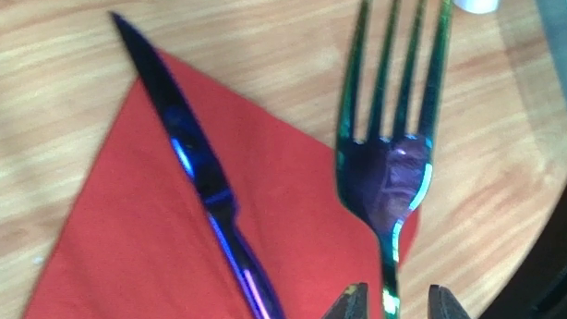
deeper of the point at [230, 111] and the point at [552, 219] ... the point at [230, 111]
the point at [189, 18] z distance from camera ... 34.6 centimetres
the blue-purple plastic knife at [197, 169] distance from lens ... 34.0 centimetres
